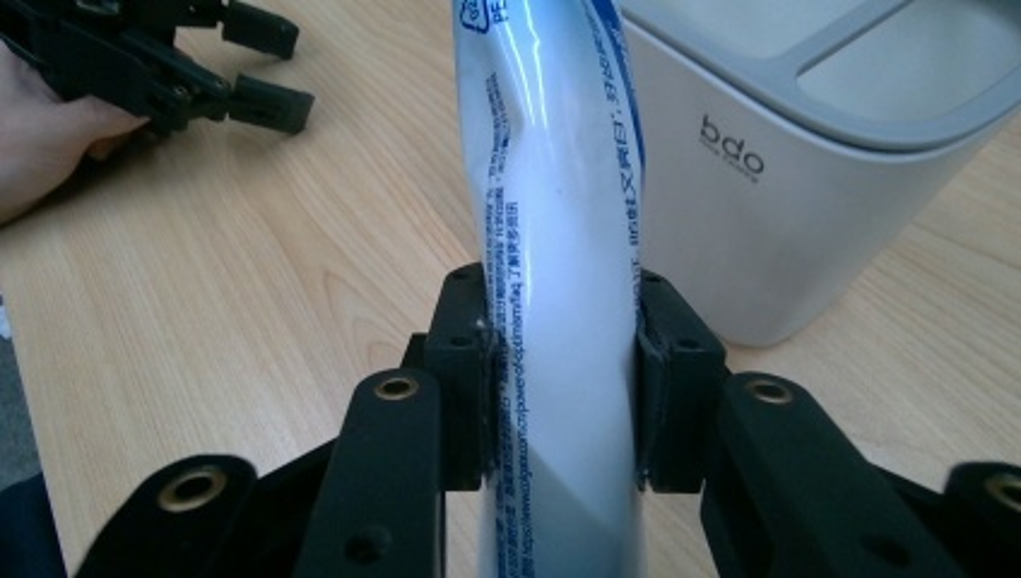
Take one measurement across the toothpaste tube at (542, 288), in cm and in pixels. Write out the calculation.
True size: about 2.3 cm
Edge pixels: (488, 291), (637, 284)
Size in pixels = sqrt((637 - 488)^2 + (291 - 284)^2) = 149 px
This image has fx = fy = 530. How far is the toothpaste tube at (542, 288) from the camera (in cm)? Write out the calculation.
Depth = focal length * true size / size in pixels = 530 * 2.3 / 149 = 8.2 cm
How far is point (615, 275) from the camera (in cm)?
8.0
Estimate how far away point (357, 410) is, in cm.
6.7
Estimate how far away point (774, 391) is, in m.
0.072
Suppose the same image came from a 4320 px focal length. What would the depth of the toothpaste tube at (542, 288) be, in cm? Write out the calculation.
Depth = focal length * true size / size in pixels = 4320 * 2.3 / 149 = 66.7 cm
